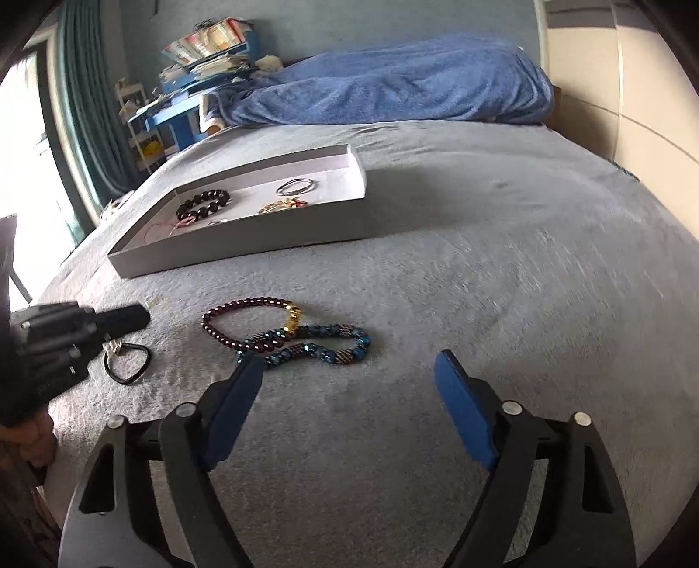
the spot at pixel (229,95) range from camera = 86 centimetres
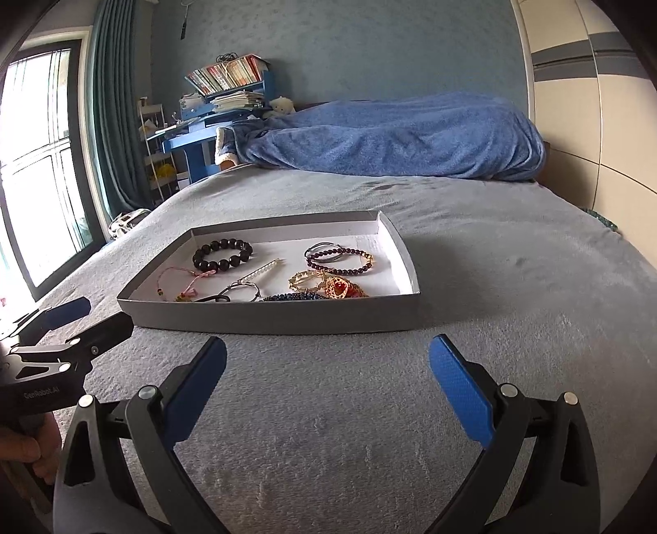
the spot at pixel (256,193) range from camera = 64 centimetres
